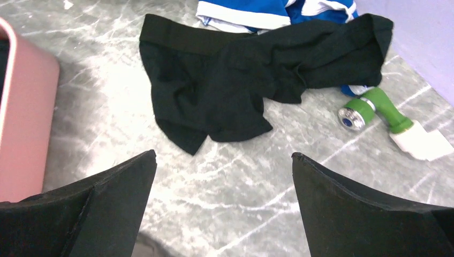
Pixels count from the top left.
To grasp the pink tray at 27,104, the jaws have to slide left.
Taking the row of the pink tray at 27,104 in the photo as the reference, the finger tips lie below it.
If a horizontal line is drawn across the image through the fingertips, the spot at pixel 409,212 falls below it.
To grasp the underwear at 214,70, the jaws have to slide left.
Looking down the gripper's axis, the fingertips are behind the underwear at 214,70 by 14.8 centimetres.
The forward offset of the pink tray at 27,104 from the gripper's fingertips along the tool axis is 9.1 centimetres.
